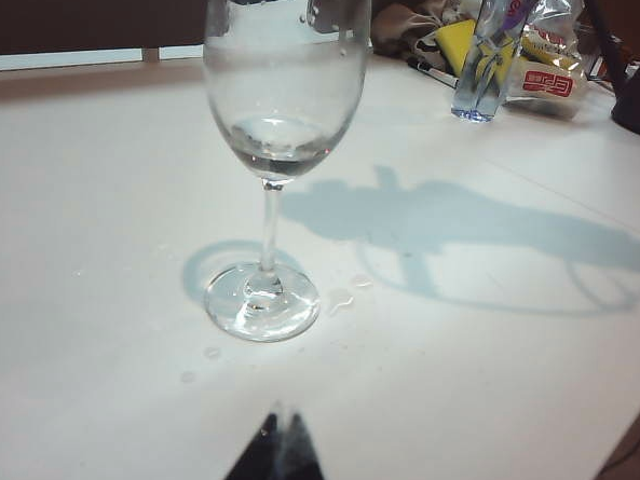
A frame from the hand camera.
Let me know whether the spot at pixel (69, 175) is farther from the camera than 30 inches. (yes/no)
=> no
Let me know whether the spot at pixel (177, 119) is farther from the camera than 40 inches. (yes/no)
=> no
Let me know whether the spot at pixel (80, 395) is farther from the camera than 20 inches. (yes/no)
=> no
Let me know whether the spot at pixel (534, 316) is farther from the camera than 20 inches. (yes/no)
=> no
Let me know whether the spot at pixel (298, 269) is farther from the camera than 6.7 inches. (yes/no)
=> yes
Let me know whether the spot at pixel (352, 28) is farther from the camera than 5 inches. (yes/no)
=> yes
